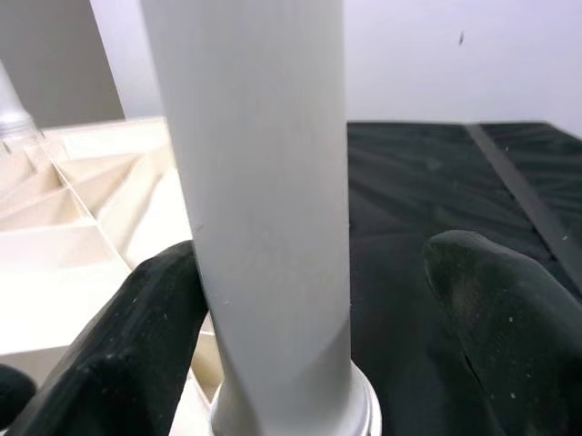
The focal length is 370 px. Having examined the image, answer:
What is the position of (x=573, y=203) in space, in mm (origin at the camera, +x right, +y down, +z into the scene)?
(247, -9, 321)

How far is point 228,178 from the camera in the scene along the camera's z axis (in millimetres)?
66

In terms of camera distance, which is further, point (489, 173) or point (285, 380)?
point (489, 173)

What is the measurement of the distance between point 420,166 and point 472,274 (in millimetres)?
346

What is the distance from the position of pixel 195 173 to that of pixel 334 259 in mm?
33

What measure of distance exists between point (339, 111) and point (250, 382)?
0.063 meters

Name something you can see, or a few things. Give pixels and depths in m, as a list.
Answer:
- leg [264,200]: 0.067 m

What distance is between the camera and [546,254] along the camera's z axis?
26.6cm

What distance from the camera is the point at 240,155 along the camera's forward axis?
0.064 metres

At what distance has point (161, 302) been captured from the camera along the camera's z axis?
68 millimetres

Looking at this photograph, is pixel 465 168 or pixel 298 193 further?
pixel 465 168

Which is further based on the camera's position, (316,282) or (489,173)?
(489,173)

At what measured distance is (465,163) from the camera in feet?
1.301

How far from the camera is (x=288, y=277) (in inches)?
2.88

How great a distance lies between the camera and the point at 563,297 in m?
0.062

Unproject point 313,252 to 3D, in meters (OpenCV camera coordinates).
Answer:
(0.004, 0.008, 0.073)

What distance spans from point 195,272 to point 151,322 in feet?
0.059

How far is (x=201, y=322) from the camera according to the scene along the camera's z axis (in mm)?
82
